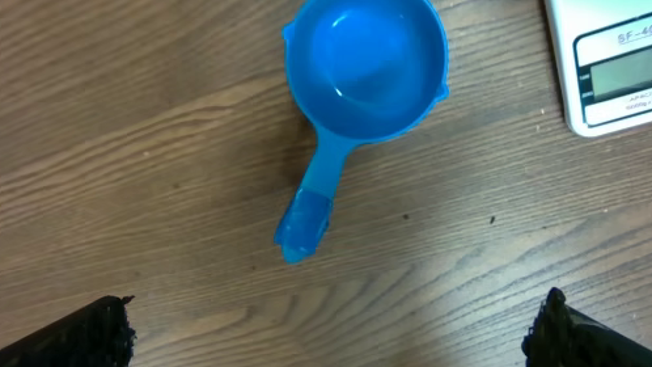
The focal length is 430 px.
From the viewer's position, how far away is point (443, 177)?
28.4cm

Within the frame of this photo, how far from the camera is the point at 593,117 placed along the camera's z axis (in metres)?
0.242

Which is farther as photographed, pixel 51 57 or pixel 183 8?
pixel 51 57

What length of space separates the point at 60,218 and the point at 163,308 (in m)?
0.109

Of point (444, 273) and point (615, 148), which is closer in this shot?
point (615, 148)

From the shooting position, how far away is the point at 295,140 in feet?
0.959

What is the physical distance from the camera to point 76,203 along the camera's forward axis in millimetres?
337

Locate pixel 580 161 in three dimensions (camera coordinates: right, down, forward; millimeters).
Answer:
(163, -14, 266)

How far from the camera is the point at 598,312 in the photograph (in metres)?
0.295

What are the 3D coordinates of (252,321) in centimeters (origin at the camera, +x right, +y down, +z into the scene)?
(-5.9, 11.0, 34.5)

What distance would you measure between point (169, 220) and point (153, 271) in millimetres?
49

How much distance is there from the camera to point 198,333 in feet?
1.172

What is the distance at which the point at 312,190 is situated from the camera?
0.250 meters

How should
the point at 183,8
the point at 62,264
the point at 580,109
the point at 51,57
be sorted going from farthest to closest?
1. the point at 62,264
2. the point at 51,57
3. the point at 183,8
4. the point at 580,109

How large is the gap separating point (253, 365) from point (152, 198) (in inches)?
6.28

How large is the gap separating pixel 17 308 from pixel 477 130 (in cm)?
41.1

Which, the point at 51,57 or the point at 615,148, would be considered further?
the point at 51,57

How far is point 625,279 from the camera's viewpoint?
0.285 m

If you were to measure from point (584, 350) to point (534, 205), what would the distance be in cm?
22.0

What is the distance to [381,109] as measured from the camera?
0.264 metres

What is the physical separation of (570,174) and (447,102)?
9.3 centimetres

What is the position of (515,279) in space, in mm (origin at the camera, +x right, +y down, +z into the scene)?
(134, 68, 297)

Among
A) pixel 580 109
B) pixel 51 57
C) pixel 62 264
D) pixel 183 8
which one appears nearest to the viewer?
pixel 580 109
